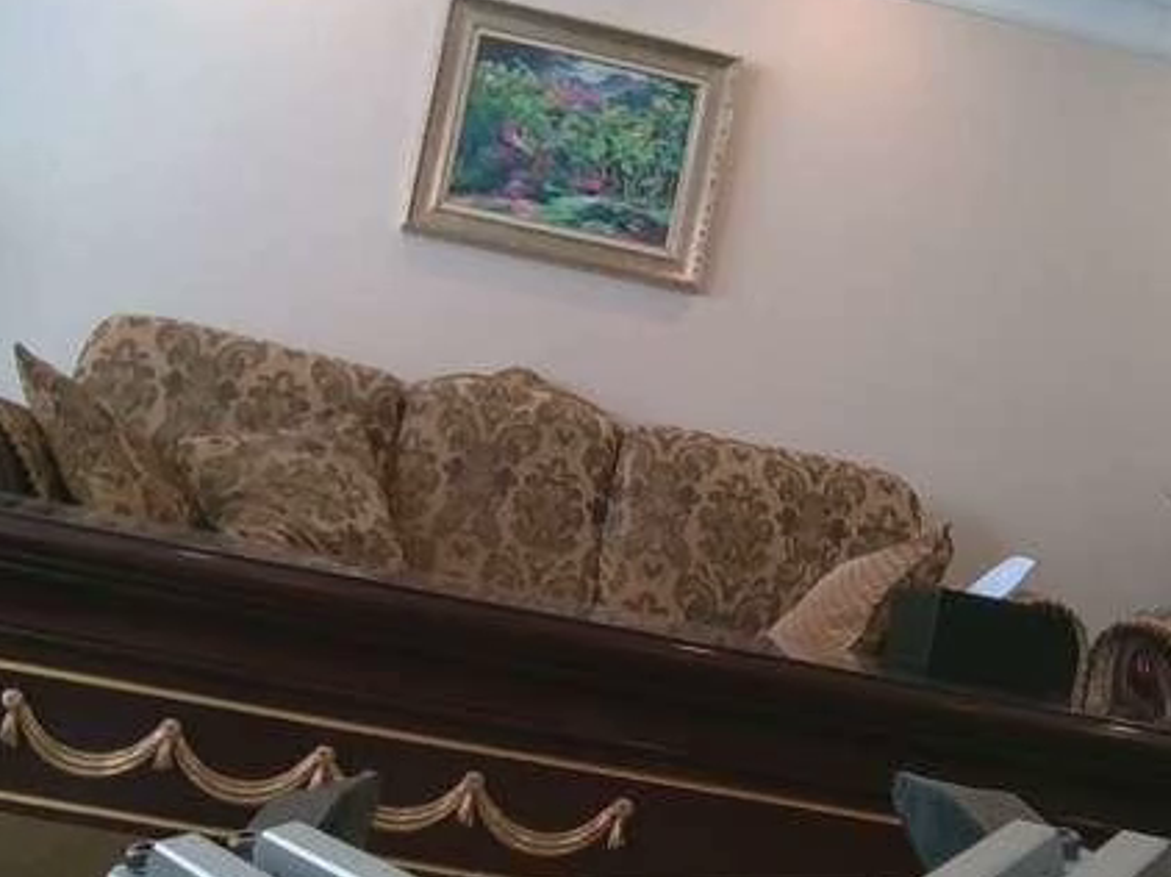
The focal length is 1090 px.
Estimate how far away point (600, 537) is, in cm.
263.5
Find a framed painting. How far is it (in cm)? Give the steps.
Position in the image: (578, 134)
Opposite edges: (431, 110), (722, 173)
Size in the image = √((722 − 431)² + (173 − 110)²) = 298 px
Physical size ≈ 80.7 cm
Distance = focal length × physical size / size in the image = 1090 × 80.7 / 298 = 295.2 cm
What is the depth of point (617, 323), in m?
2.968
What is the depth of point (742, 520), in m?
2.617
